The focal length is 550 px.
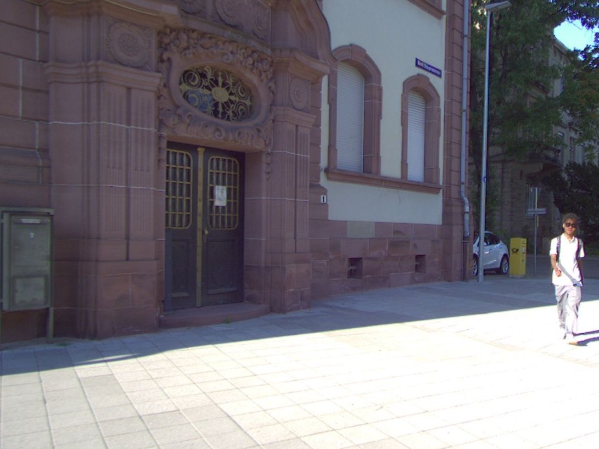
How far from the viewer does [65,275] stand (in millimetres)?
6770

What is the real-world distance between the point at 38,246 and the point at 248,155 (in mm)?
3605

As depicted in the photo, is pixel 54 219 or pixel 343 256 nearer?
pixel 54 219

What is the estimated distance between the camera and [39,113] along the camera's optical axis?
6809 mm

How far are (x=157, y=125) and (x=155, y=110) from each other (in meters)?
0.22

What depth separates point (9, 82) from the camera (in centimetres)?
661

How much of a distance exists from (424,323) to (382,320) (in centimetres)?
61

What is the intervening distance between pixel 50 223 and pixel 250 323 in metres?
2.81

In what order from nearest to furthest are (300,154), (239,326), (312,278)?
(239,326) → (300,154) → (312,278)

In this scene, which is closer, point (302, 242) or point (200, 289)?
point (200, 289)

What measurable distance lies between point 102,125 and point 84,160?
0.46 metres

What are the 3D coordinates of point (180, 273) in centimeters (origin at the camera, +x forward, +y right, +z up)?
(813, -172, -69)

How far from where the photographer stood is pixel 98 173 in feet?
21.9

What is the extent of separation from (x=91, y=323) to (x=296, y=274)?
10.9ft

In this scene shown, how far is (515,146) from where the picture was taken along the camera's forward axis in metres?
30.0

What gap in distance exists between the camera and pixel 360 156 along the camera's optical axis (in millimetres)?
11879

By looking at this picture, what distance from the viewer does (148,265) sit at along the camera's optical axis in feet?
23.0

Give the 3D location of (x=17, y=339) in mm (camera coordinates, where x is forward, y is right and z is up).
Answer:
(6496, -3212, -1270)

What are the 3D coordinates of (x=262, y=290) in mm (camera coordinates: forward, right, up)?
(8674, -579, -1006)

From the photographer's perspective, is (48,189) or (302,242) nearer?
(48,189)

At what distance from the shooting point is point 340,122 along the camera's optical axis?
1140 centimetres

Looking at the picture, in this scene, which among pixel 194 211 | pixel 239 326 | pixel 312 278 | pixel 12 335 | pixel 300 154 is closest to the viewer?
pixel 12 335

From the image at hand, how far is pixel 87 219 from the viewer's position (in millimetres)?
6771
